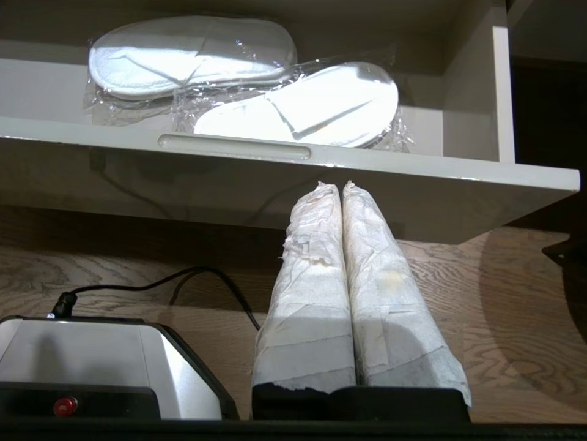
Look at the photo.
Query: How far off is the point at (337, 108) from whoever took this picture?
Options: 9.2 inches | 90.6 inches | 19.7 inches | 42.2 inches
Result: 19.7 inches
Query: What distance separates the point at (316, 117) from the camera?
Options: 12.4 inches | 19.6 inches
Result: 19.6 inches
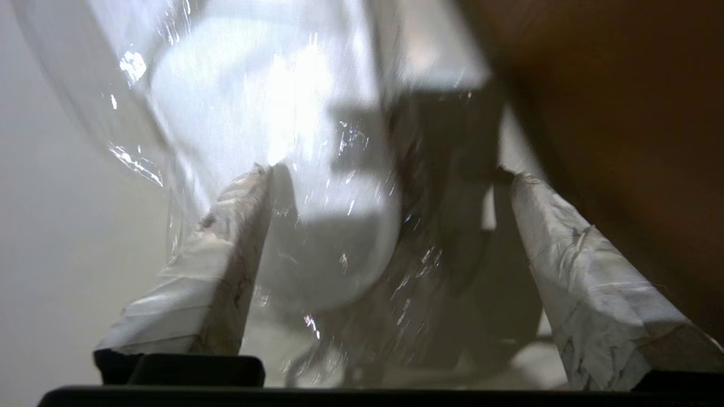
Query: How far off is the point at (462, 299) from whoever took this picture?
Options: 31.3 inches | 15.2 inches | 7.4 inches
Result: 15.2 inches
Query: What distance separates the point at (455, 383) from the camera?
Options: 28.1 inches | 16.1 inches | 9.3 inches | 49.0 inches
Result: 16.1 inches
